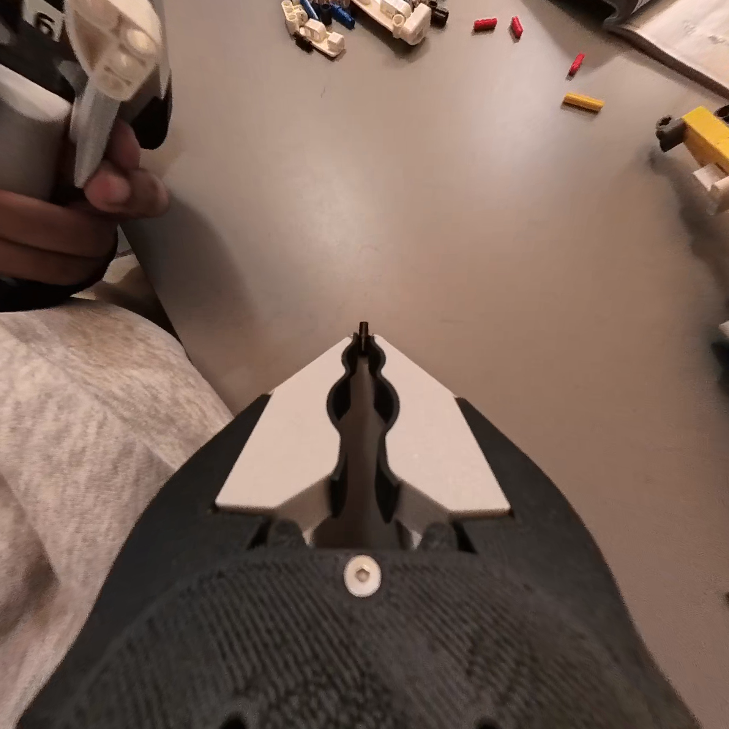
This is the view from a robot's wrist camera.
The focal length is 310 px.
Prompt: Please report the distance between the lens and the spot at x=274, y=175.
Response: 0.19 metres

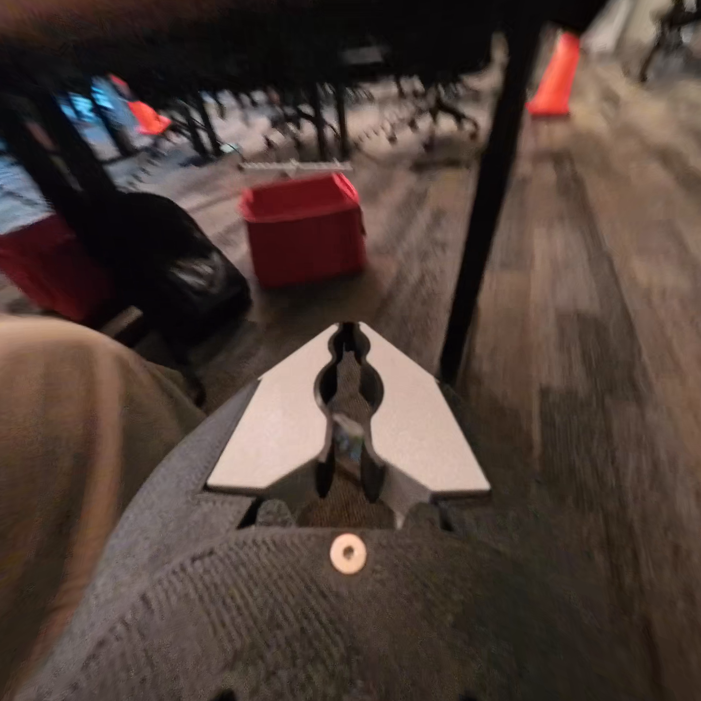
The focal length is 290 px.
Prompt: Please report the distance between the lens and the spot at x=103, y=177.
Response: 0.82 metres

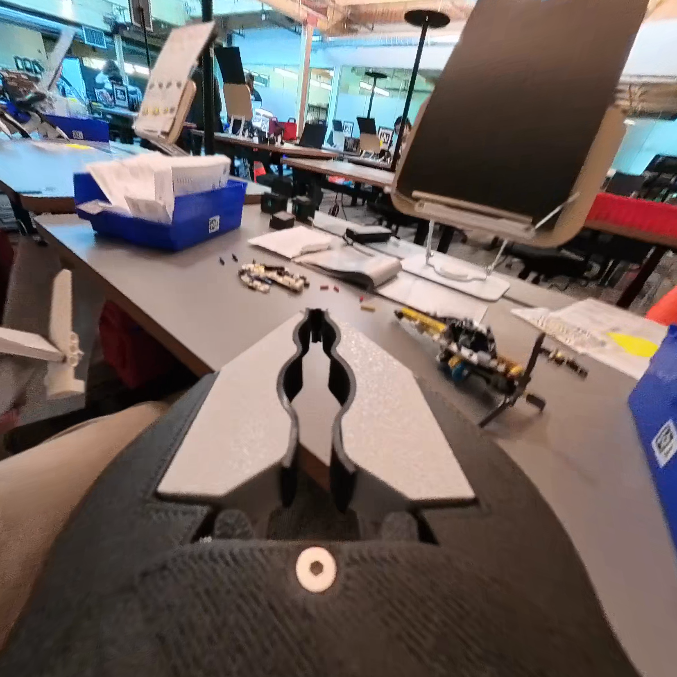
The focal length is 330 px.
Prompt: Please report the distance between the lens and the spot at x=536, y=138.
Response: 0.60 metres

